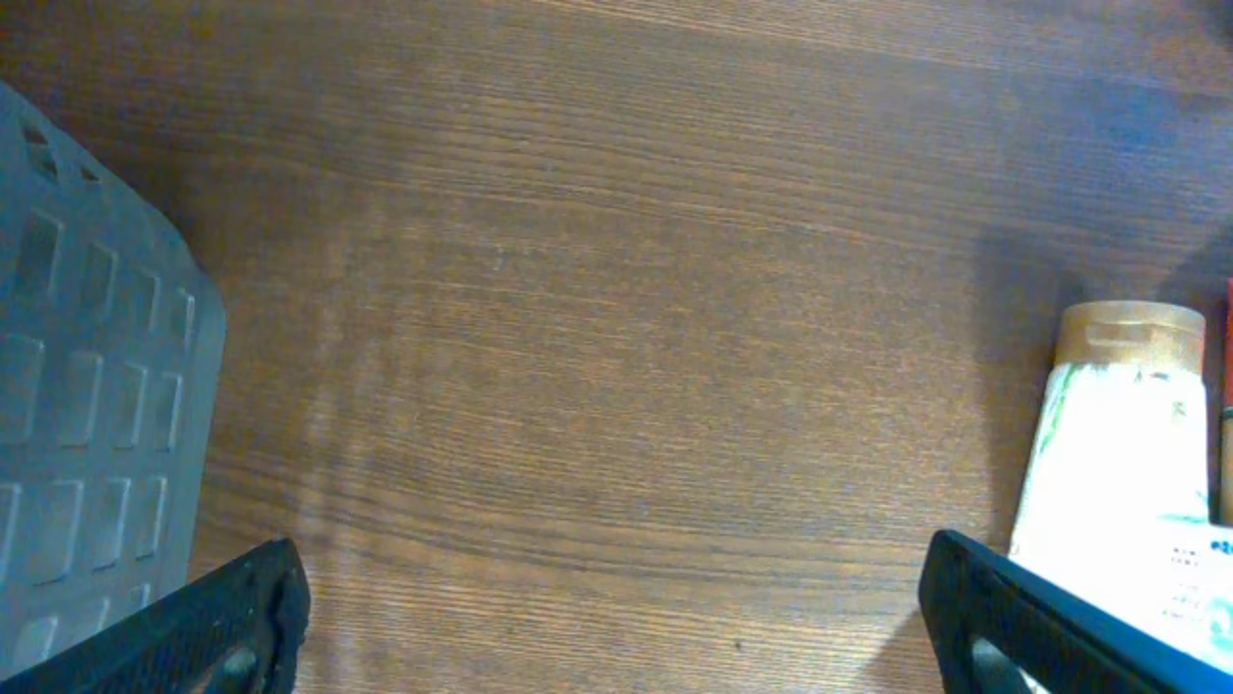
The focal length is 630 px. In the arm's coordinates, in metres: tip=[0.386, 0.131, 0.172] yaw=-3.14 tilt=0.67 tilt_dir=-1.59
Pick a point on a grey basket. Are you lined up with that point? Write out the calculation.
Grey basket: at (112, 320)
Spot straight below the gripper: (606, 513)
Error right in the picture ~ -0.161 m
Error up in the picture ~ 0.062 m
Picture right, in the arm's axes = (cos(yaw), sin(yaw)) = (cos(-3.14), sin(-3.14)) = (-1.000, -0.002)
Picture up, in the arm's axes = (-sin(yaw), cos(yaw)) = (0.002, -1.000)
Move = error right * picture right + error up * picture up = -0.161 * (-1.000, -0.002) + 0.062 * (0.002, -1.000) = (0.161, -0.062) m
Goal = tip + move = (0.386, 0.131) + (0.161, -0.062) = (0.547, 0.069) m
Distance to move = sqrt(0.161**2 + (-0.062)**2) = 0.173 m
Lined up (within 0.02 m)? 0.173 >= 0.02, so no
